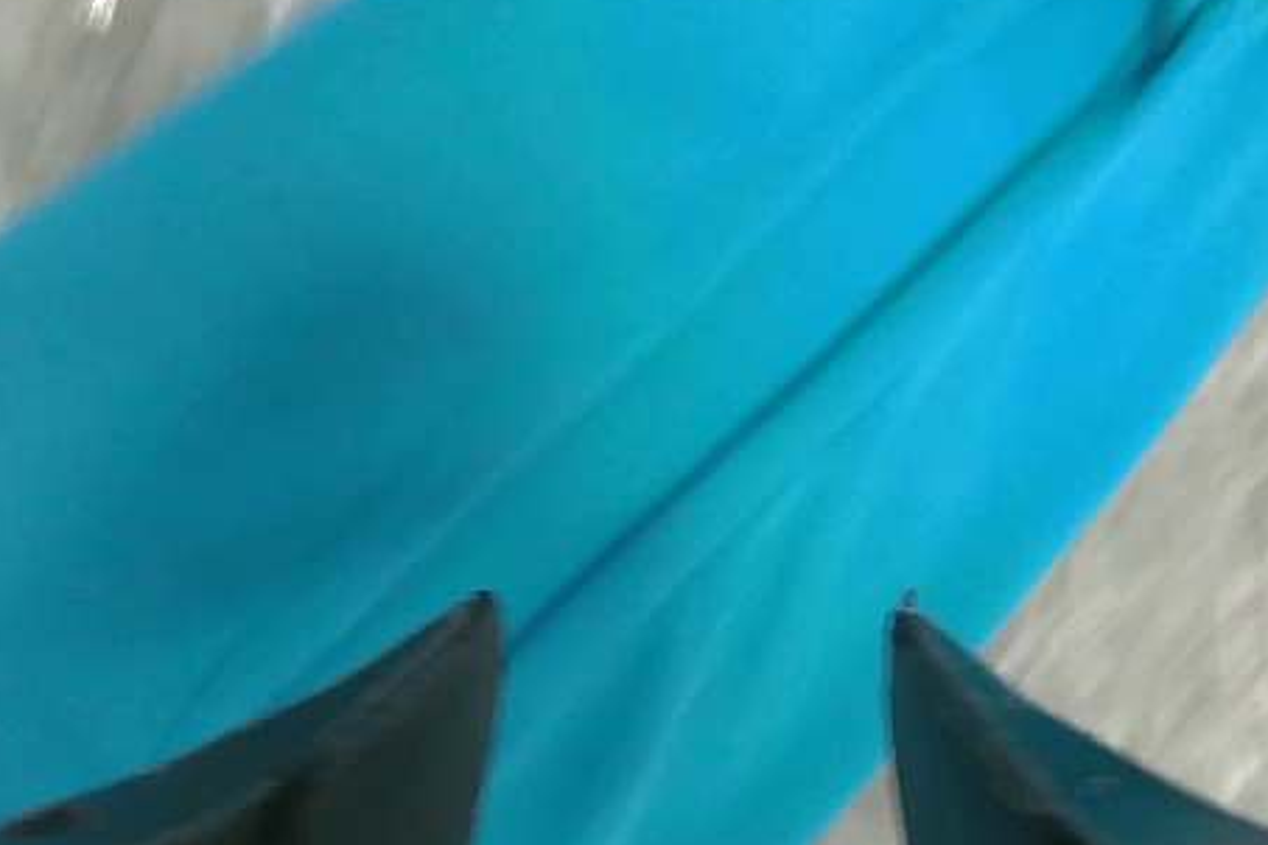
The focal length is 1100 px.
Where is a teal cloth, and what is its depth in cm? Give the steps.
Pixel: (729, 250)
Endpoints: (337, 8), (1019, 593)
Size in the image = sqrt((1019 - 337)^2 + (593 - 8)^2) = 899 px
Real size: about 23.7 cm
Depth = focal length * real size / size in the image = 1100 * 23.7 / 899 = 29.0 cm
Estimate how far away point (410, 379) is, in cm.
23.2
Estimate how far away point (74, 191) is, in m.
0.200
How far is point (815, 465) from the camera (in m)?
0.287
